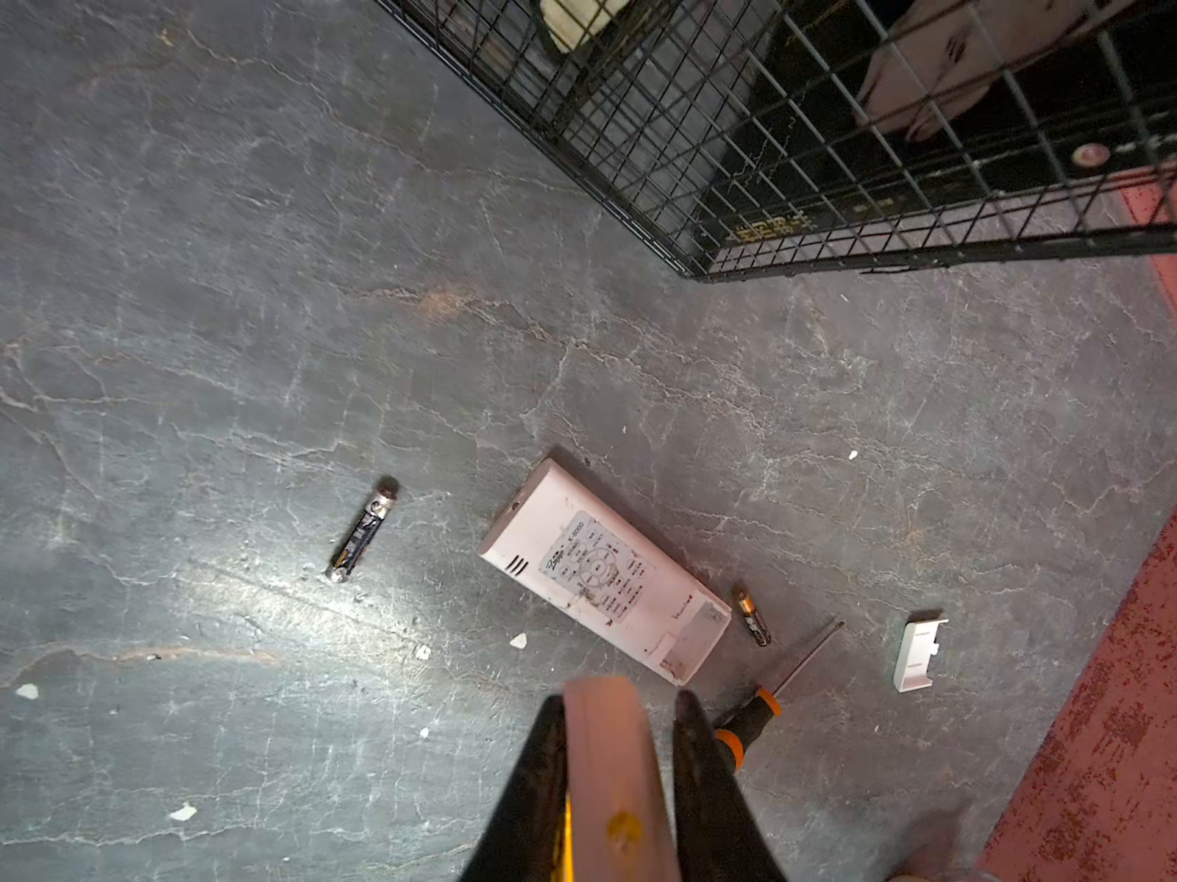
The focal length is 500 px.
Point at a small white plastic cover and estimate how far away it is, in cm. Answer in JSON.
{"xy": [919, 654], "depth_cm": 40.6}
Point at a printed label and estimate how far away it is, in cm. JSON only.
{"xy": [601, 568], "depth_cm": 25.9}
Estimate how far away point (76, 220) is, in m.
0.172
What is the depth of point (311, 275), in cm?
20.1
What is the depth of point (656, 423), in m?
0.274
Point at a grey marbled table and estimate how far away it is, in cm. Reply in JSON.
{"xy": [226, 306], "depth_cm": 19.2}
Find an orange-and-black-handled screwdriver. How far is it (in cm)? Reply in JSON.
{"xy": [749, 718], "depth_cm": 33.0}
